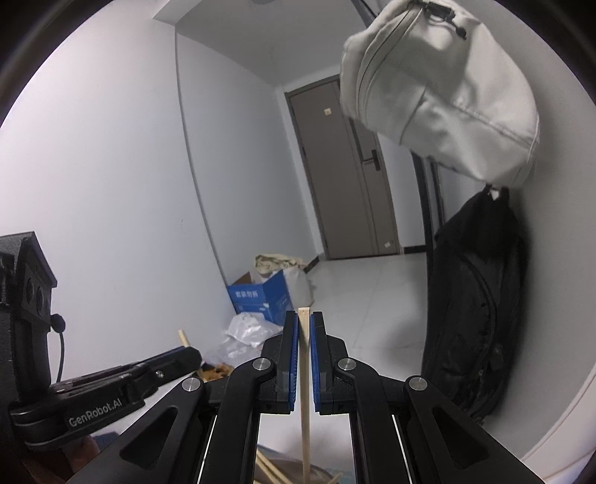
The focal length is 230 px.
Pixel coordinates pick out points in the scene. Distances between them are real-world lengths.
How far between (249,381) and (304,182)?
8.105 ft

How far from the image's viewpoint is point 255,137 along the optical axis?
175.0cm

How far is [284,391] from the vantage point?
6.8 cm

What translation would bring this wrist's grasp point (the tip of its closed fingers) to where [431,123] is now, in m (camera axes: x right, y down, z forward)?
(0.119, -0.165, 0.038)

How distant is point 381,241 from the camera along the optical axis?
2.317 metres

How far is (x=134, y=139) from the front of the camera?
80.8 cm

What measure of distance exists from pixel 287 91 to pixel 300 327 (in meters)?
2.766

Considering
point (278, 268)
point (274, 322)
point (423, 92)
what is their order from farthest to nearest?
point (278, 268) > point (274, 322) > point (423, 92)

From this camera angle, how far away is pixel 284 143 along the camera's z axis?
7.105ft

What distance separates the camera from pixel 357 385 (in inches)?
2.71

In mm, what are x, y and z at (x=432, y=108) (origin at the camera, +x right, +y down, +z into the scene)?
(121, -142, 159)

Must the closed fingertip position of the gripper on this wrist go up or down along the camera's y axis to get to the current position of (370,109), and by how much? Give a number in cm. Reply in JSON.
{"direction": "up", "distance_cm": 19.1}

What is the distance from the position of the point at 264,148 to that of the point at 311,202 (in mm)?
807

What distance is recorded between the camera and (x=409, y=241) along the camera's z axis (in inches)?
85.70

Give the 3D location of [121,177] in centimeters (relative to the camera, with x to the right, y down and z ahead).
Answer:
(-86.6, -38.2, 77.5)

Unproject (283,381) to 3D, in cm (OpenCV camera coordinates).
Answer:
(-0.8, 4.2, 7.0)

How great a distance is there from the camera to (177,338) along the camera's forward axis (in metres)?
1.004

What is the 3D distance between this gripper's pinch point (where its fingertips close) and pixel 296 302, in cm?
145.0

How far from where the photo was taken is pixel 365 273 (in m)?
2.002

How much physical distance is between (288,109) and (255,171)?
103.7 cm

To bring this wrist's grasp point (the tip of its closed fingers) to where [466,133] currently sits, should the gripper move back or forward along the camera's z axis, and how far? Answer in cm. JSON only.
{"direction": "forward", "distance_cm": 2.9}

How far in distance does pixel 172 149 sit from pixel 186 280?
74.5 cm

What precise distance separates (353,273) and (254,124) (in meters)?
1.627

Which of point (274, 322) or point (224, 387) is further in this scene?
point (274, 322)

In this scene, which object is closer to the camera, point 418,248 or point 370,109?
point 370,109

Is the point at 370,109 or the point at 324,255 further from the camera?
the point at 324,255

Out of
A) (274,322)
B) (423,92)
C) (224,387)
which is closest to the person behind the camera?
(224,387)
